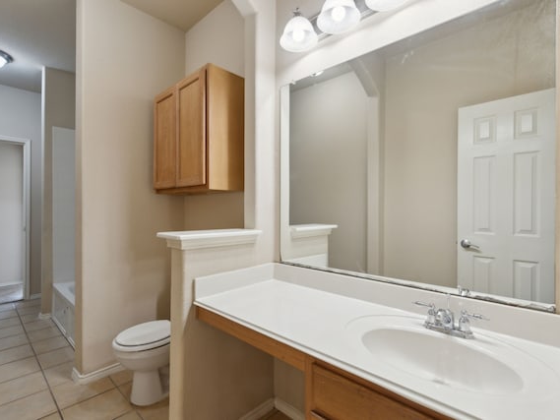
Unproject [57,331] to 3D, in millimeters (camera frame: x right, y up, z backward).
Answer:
(-2231, -1222, -2862)

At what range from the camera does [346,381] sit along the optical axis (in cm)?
86

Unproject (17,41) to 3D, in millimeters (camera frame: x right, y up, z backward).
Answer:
(-2544, 1628, -2759)

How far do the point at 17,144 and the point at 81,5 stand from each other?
2.75 metres

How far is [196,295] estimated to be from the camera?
4.73ft

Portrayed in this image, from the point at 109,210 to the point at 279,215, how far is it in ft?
4.40

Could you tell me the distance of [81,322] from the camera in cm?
205

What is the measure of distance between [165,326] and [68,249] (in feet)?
6.83

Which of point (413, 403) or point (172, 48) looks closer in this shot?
point (413, 403)

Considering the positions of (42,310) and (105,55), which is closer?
(105,55)

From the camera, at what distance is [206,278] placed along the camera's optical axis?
1476 mm

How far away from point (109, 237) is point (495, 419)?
2.37 metres

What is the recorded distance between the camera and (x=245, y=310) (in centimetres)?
130

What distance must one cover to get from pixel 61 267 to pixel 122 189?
177cm

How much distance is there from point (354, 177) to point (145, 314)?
202cm

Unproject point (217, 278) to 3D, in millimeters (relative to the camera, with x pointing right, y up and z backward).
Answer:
(-330, -366, -1524)

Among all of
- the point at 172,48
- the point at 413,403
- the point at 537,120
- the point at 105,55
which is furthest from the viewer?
the point at 172,48

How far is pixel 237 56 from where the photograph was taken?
7.06 feet

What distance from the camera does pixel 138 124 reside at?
2.37m

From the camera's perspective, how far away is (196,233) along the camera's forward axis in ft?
4.96

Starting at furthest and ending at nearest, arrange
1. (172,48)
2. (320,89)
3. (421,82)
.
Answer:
(172,48), (320,89), (421,82)

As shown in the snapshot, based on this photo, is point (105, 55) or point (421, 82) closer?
point (421, 82)

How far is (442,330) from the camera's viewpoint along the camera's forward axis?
3.46ft
